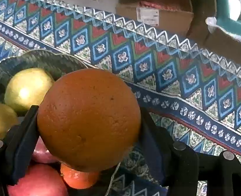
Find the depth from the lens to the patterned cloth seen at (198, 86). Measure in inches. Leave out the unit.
8.7
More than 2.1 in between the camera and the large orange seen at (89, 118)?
Yes
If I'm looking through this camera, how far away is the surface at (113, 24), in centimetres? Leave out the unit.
26.2
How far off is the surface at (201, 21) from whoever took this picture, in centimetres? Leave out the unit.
44.1
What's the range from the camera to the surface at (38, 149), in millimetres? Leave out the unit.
180
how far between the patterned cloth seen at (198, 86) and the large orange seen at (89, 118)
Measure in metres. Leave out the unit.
0.175
